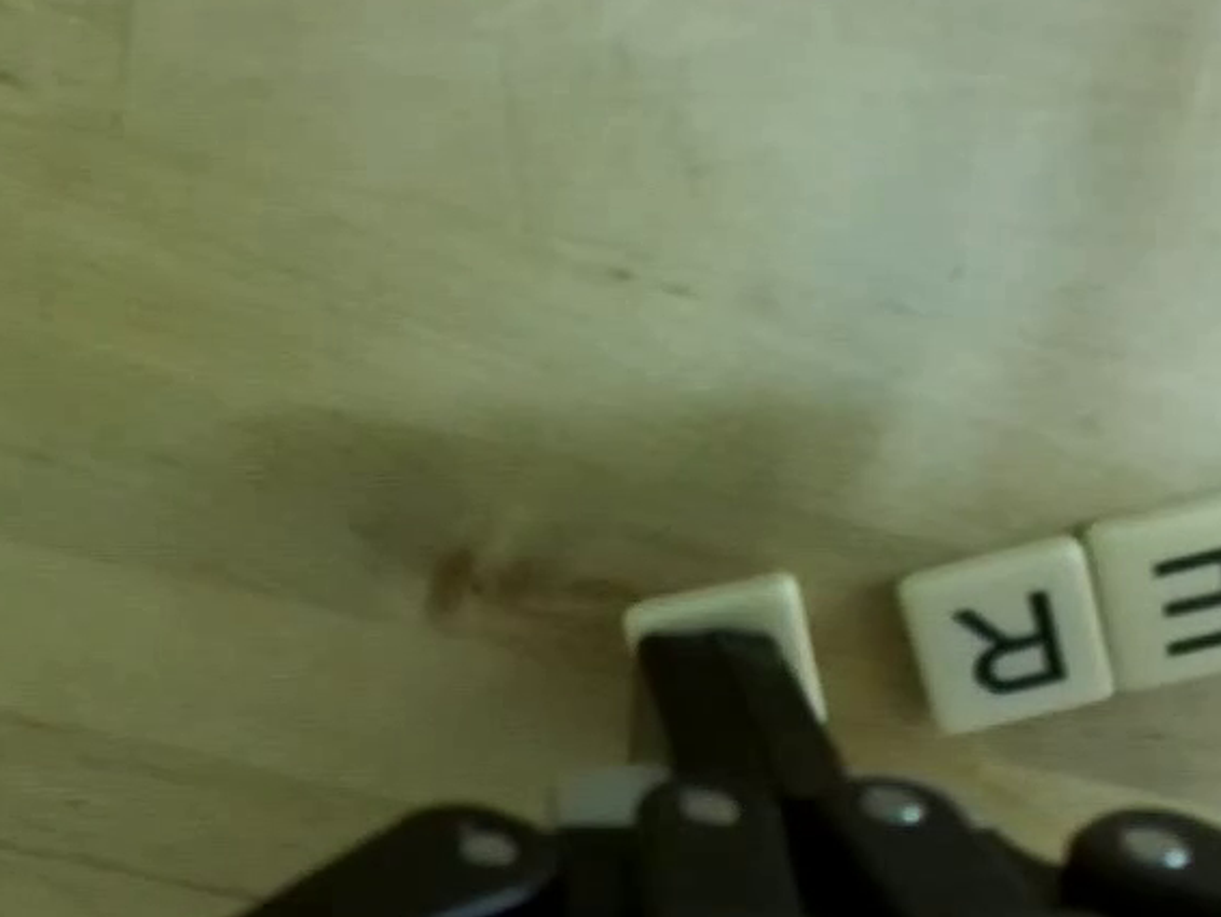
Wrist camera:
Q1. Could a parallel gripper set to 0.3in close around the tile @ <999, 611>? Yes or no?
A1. no

